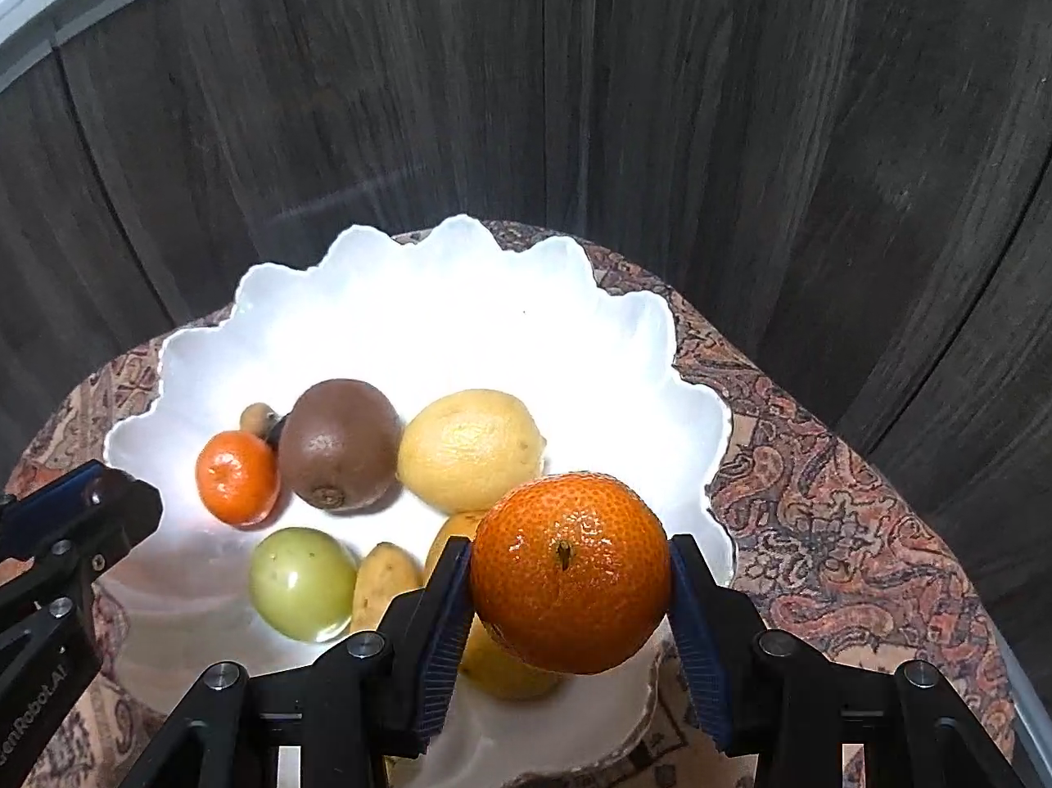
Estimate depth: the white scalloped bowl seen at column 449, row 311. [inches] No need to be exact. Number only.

11

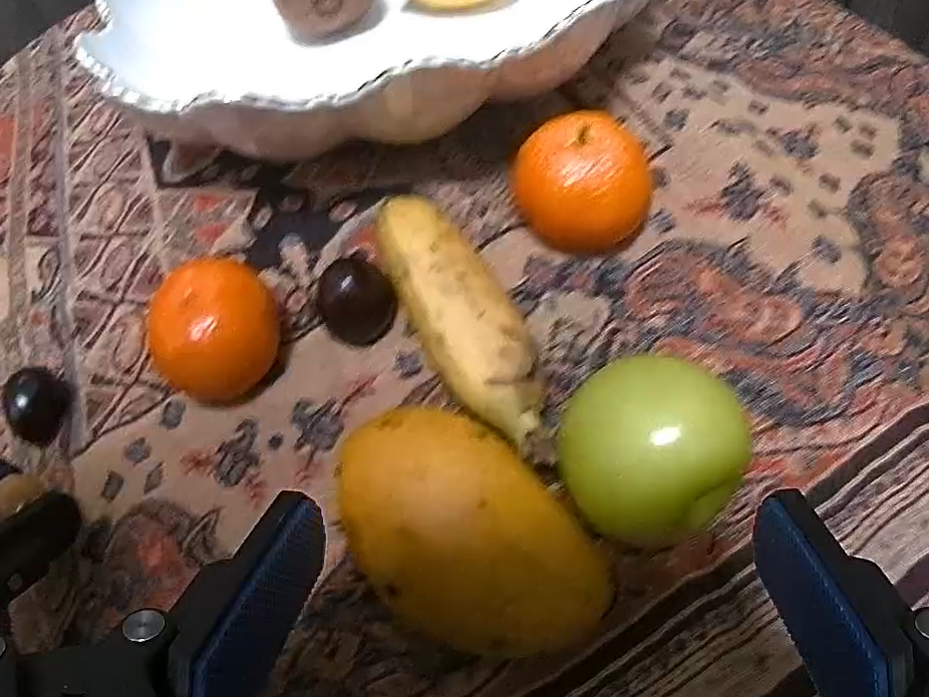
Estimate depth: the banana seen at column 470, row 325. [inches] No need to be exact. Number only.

7

